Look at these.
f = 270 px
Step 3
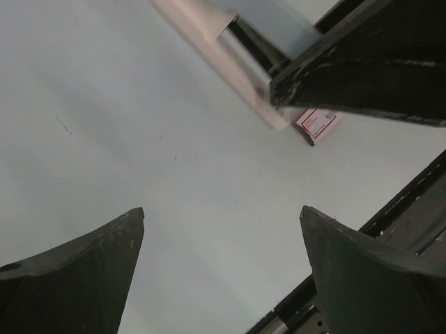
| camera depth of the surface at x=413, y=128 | 38.4 centimeters |
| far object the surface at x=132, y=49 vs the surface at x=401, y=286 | the surface at x=132, y=49 |
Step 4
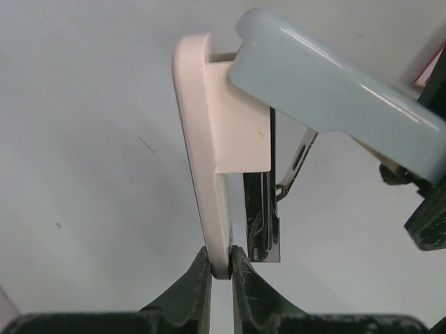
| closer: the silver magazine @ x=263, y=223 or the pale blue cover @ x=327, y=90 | the pale blue cover |
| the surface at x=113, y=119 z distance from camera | 28.3 centimeters |
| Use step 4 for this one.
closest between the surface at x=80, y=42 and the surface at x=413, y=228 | the surface at x=413, y=228 |
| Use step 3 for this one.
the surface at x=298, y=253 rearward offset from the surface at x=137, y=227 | 20.4 centimeters |
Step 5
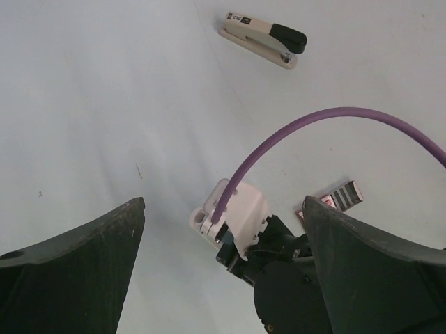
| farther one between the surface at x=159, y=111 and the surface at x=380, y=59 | the surface at x=380, y=59 |
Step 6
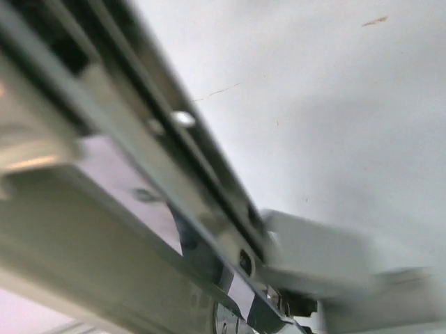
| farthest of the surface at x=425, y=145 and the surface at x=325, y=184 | the surface at x=325, y=184 |
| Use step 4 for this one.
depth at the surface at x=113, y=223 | 29.5 centimeters |
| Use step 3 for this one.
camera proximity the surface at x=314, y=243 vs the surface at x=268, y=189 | the surface at x=314, y=243 |
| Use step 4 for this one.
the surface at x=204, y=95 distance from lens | 7.9 centimeters |
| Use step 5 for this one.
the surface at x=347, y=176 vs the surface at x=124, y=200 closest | the surface at x=124, y=200 |
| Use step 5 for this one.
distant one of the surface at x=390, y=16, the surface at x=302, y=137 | the surface at x=390, y=16 |
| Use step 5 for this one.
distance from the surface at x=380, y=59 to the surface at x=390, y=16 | 11.7 centimeters |
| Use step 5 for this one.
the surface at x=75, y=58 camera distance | 42.8 centimeters |
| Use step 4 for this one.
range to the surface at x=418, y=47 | 23.6 centimeters |
